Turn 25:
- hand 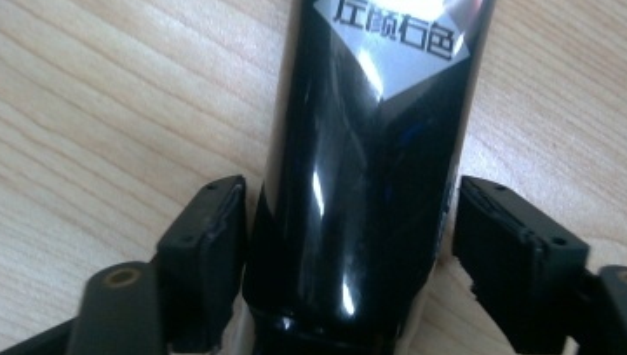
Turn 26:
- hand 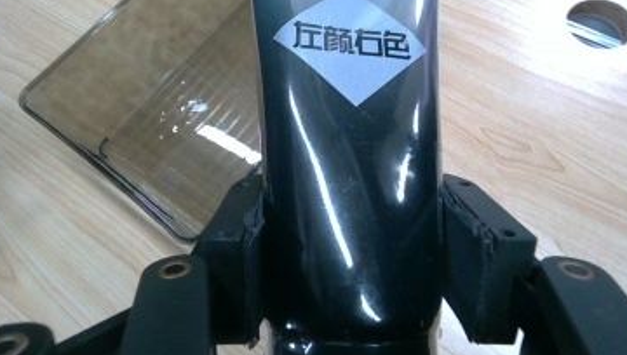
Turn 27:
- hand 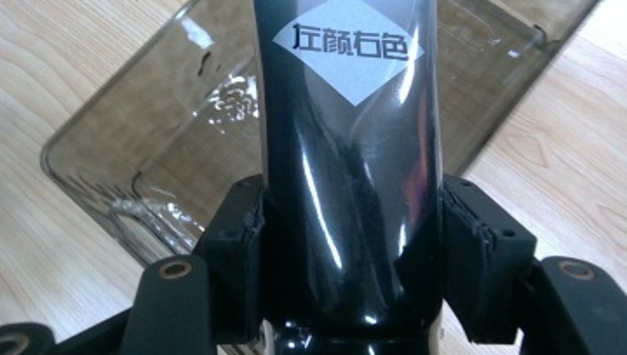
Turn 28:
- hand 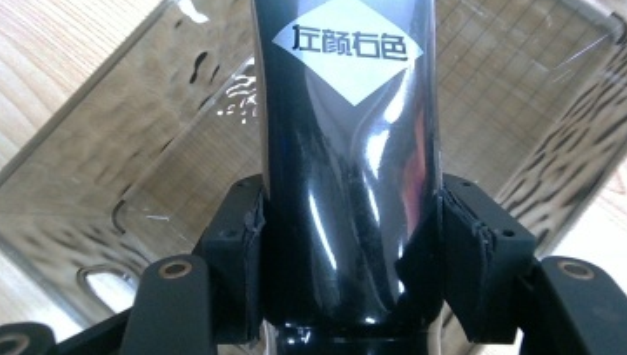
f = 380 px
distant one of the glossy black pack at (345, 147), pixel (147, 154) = pixel (147, 154)
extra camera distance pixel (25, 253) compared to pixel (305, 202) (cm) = 5
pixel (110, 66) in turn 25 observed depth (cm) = 11
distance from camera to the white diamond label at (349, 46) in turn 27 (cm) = 8
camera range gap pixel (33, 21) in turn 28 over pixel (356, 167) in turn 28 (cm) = 15
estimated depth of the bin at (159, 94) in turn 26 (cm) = 31
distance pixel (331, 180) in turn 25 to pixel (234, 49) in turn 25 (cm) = 6
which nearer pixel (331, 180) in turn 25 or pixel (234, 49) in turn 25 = pixel (331, 180) in turn 25
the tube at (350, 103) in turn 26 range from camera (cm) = 8
